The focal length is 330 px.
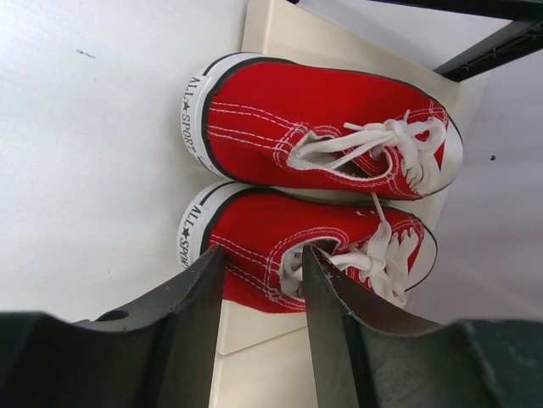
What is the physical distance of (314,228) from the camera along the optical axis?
15.6cm

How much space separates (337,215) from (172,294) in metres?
0.11

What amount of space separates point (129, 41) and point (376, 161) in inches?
5.63

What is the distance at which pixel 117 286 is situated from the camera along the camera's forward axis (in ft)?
0.65

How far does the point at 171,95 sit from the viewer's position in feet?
0.61

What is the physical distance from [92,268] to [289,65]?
152 mm

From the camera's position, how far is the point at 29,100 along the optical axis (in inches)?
5.87

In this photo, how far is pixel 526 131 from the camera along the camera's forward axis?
36.7 cm

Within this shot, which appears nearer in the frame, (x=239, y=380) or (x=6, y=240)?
(x=6, y=240)

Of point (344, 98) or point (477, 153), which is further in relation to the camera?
point (477, 153)

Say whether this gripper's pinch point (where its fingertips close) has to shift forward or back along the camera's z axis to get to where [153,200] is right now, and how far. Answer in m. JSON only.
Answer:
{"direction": "forward", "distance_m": 0.048}

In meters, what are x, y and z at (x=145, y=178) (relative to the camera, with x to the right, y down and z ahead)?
(-0.072, -0.016, 0.191)

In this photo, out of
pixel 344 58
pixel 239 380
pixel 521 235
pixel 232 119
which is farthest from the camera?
pixel 521 235

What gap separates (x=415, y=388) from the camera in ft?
0.15

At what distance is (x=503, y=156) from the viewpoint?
0.38 metres

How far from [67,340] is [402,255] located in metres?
0.24

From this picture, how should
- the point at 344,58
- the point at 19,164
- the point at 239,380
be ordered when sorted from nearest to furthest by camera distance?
the point at 19,164 < the point at 344,58 < the point at 239,380

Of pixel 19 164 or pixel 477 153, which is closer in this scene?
pixel 19 164

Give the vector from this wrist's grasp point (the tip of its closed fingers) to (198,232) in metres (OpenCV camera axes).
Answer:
(-0.031, -0.008, 0.009)

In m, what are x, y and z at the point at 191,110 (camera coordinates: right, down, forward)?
(-0.036, -0.043, 0.149)

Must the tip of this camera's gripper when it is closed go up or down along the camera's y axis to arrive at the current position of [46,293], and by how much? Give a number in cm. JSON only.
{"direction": "down", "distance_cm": 2.6}

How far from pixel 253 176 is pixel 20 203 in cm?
11.3

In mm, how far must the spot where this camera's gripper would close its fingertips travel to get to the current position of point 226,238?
18

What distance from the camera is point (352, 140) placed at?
0.17 m

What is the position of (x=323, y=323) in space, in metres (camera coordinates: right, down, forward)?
(0.015, 0.034, 0.097)

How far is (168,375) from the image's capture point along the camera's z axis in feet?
0.22
